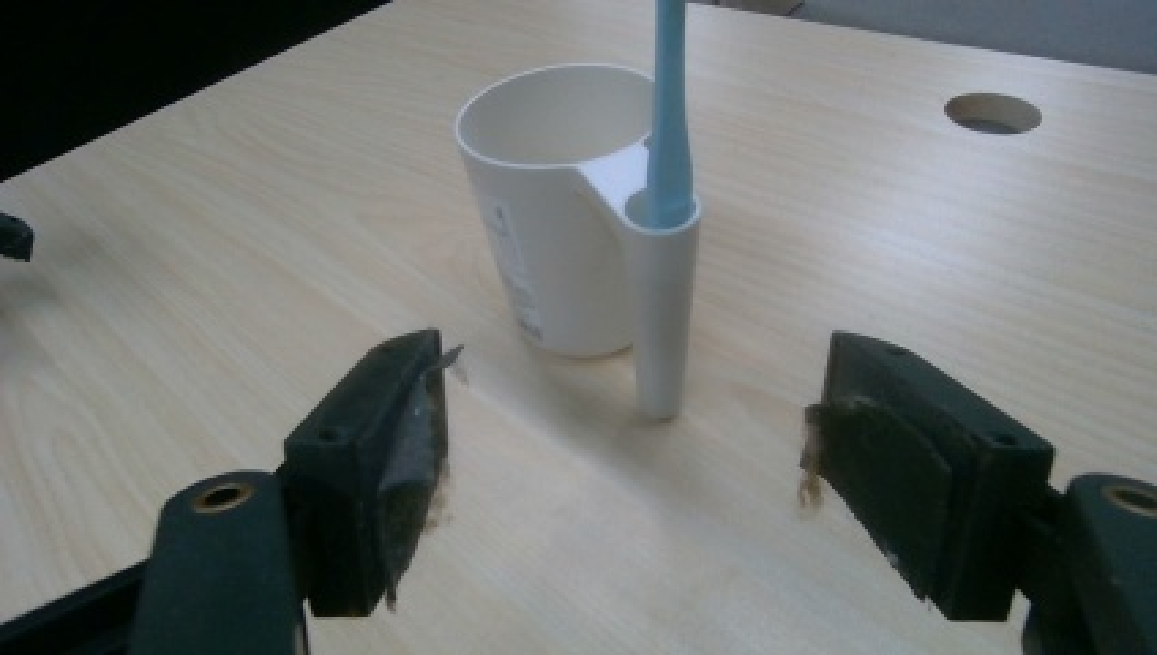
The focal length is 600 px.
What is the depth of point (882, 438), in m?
0.083
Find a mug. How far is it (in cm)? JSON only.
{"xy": [552, 129], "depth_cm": 24.1}
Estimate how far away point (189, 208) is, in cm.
36.9
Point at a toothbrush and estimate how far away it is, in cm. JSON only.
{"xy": [669, 159], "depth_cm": 15.0}
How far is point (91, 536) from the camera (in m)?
0.223
